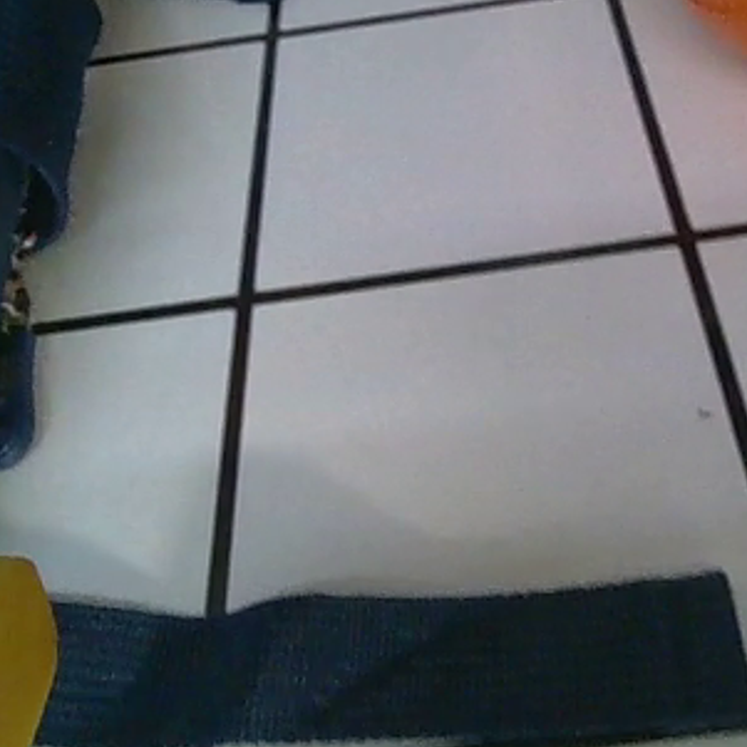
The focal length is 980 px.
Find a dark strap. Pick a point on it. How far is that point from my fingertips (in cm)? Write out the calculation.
Where the fingertips would meet: pixel (524, 605), depth ≈ 9.3 cm
Dark strap: pixel (405, 656), depth ≈ 16.4 cm
Ahead = object depth − fingertip depth = 16.4 − 9.3 = 7.1 cm
Right of the fingertips ≈ -1.8 cm
Down from the fingertips ≈ 3.5 cm
Distance = √(ahead² + right² + down²) = √(7.1² + (-1.8)² + 3.5²) = 8.1 cm
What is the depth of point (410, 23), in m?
0.285
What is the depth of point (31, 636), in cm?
9.2
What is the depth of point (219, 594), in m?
0.175
